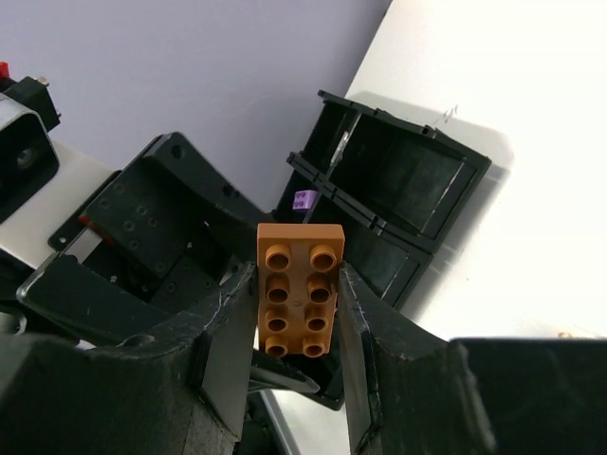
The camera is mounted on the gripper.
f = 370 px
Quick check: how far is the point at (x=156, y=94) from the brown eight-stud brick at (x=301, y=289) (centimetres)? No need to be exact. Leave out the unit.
56
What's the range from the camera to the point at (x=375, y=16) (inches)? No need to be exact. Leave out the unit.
27
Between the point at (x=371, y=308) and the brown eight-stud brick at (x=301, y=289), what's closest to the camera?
point at (x=371, y=308)
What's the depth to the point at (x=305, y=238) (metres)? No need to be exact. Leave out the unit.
0.13
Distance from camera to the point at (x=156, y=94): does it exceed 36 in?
No
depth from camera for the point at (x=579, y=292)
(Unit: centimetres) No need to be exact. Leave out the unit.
32
